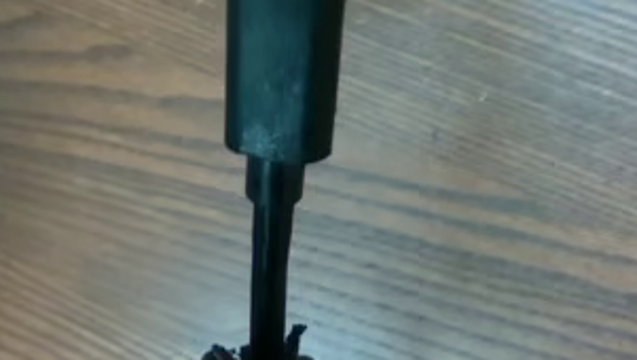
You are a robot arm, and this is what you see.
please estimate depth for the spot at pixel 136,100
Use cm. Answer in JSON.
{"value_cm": 29.9}
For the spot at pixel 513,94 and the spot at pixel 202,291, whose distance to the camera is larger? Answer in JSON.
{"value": "spot at pixel 202,291"}
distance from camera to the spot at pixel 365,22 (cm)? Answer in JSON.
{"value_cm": 26.8}
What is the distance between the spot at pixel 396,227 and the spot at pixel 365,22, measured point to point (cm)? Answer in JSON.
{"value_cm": 8.3}
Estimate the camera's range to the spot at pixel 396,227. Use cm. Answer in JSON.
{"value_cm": 28.1}
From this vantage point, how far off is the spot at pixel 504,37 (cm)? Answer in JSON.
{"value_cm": 25.7}
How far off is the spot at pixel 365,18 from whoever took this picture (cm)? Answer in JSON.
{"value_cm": 26.8}
